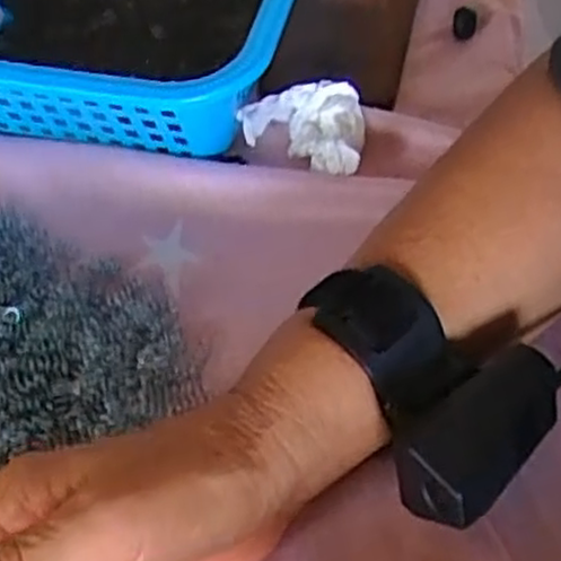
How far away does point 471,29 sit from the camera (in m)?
0.473

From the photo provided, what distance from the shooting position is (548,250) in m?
0.328

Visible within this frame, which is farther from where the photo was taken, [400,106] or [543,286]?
[400,106]

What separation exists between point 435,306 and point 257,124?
15.3 centimetres

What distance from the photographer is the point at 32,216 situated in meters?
0.411

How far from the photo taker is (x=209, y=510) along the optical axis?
0.247 meters

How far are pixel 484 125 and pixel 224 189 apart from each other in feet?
0.433

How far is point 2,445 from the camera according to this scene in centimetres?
33.1

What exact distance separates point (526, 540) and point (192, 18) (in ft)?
1.091

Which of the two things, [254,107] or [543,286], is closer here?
[543,286]

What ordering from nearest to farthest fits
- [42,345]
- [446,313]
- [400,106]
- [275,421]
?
[275,421] → [446,313] → [42,345] → [400,106]

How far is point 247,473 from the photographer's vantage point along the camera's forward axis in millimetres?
256

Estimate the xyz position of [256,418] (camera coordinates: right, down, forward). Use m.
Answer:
(-0.008, 0.045, 0.272)

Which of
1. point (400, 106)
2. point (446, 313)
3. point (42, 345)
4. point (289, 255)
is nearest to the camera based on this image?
point (446, 313)

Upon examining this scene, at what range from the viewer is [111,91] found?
13.85 inches

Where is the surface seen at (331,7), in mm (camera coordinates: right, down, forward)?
(31, -164, 478)

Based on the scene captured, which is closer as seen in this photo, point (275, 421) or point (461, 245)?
point (275, 421)

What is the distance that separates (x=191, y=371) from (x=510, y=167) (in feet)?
0.527

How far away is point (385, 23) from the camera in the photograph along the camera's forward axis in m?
0.485

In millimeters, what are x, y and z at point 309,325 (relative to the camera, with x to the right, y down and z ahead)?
(11, 16, 299)

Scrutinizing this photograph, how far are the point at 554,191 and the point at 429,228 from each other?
5.7 centimetres

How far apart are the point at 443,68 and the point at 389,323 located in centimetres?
22.8

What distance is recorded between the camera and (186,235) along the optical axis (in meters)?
0.399
